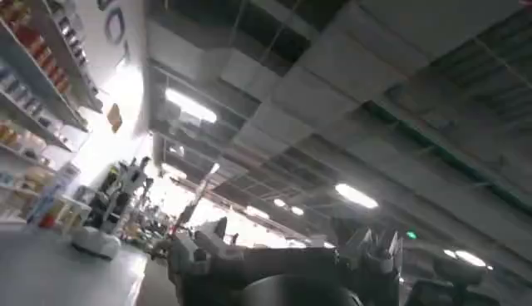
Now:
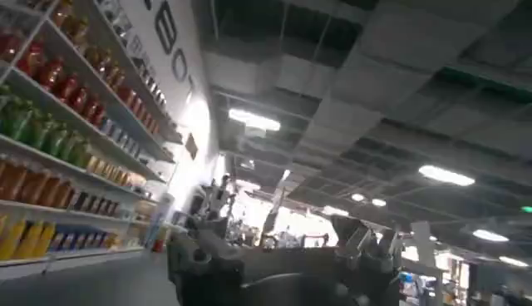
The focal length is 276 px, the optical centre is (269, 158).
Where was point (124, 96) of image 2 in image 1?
[27, 39]
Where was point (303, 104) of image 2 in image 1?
[244, 102]
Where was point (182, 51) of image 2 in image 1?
[121, 12]
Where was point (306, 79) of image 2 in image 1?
[250, 78]
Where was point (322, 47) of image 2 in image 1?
[271, 53]
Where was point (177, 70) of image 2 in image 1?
[111, 30]
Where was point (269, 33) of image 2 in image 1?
[223, 22]
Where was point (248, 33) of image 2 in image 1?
[201, 16]
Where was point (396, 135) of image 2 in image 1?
[322, 151]
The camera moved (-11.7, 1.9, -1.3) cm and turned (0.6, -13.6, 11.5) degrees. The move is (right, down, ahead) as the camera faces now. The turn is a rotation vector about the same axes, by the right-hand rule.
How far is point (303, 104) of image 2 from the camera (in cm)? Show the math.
In image 1: (244, 102)
Lens distortion: small
Corrected for the turn = (244, 102) rotated by (-0.6, 13.6, -11.5) degrees = (299, 104)
Shift in x = 299 - 303 = -4 px, too small to triangulate
Depth: about 646.3 cm
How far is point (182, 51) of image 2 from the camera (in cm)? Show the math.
In image 1: (121, 12)
Lens distortion: small
Corrected for the turn = (121, 12) rotated by (-0.6, 13.6, -11.5) degrees = (175, 53)
Shift in x = 175 - 182 = -7 px, too small to triangulate
Depth: about 424.5 cm
